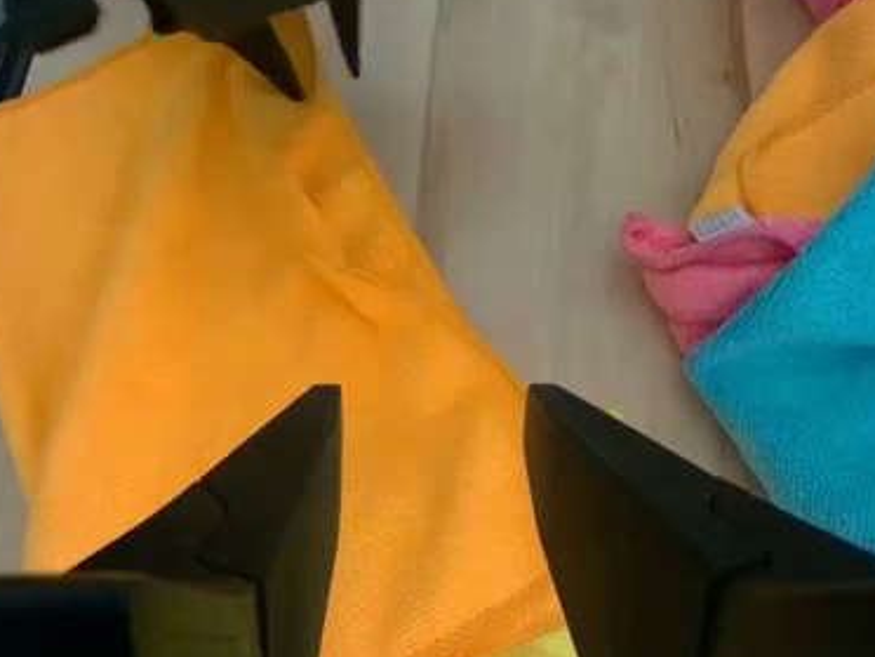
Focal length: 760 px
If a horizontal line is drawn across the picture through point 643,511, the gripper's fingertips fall above it.
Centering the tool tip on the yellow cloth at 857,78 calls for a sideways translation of 17.4 centimetres to the right.
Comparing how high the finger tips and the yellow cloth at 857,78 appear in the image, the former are lower.
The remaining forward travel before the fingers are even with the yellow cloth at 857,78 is 19.9 centimetres.
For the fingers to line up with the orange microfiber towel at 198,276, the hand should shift 8.1 centimetres to the left.
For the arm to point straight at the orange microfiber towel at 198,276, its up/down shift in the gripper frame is 4.9 centimetres down.
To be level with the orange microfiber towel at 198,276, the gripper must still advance 19.1 centimetres.
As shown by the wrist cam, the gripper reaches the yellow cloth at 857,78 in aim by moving up.
